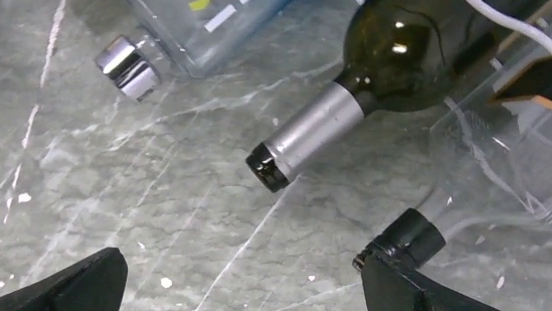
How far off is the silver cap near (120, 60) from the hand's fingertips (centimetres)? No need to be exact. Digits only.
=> 15
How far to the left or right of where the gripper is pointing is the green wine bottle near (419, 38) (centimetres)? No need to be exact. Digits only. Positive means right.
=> 9
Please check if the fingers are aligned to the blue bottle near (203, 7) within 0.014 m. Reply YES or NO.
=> NO
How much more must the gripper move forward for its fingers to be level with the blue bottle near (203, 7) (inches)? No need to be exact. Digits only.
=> 6
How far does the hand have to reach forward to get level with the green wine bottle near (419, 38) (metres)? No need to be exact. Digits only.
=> 0.14
